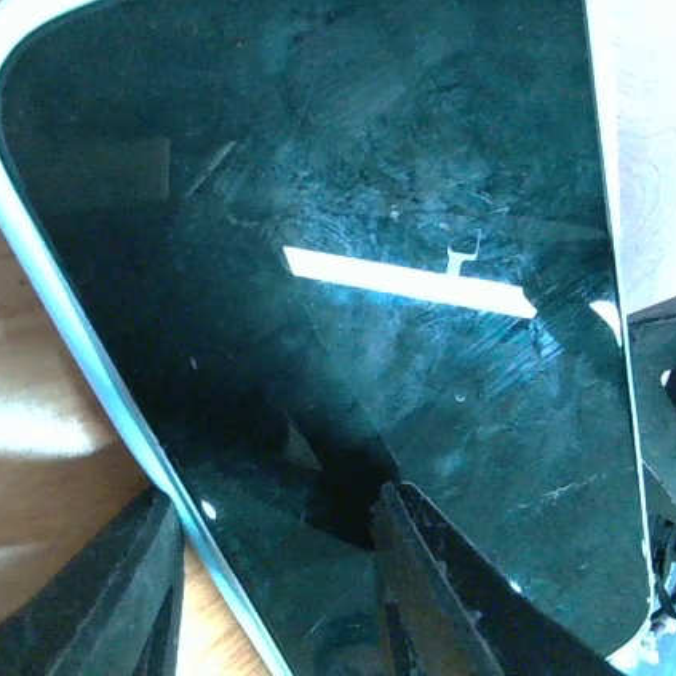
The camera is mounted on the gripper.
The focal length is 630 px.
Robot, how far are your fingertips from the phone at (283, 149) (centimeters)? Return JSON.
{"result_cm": 5.6}
